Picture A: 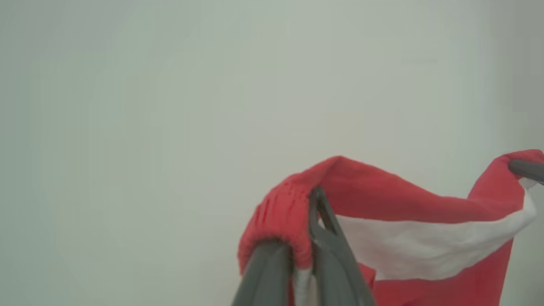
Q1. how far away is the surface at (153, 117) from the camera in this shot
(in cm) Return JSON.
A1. {"result_cm": 31.2}

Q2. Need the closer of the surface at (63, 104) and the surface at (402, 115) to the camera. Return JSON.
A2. {"result": "surface at (63, 104)"}

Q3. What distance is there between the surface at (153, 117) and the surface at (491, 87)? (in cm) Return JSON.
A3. {"result_cm": 59.4}

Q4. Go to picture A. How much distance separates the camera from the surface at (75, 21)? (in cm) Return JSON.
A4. {"result_cm": 30.5}

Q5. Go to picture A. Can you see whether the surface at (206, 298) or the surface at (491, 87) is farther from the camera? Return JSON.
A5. {"result": "surface at (491, 87)"}

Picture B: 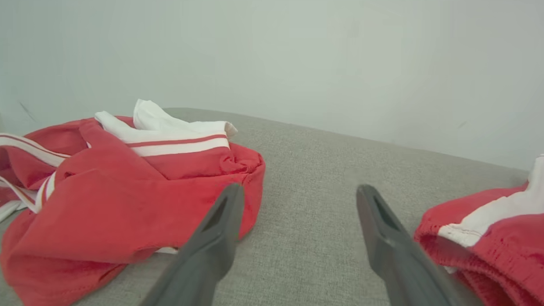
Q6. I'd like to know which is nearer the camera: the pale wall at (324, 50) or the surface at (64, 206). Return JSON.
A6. {"result": "surface at (64, 206)"}

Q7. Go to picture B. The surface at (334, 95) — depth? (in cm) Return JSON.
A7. {"result_cm": 57.6}

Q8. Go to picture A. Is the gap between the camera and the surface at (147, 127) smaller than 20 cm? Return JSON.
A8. {"result": false}

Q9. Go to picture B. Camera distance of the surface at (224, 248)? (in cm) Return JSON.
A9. {"result_cm": 7.9}

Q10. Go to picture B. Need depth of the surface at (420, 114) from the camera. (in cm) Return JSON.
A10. {"result_cm": 55.8}

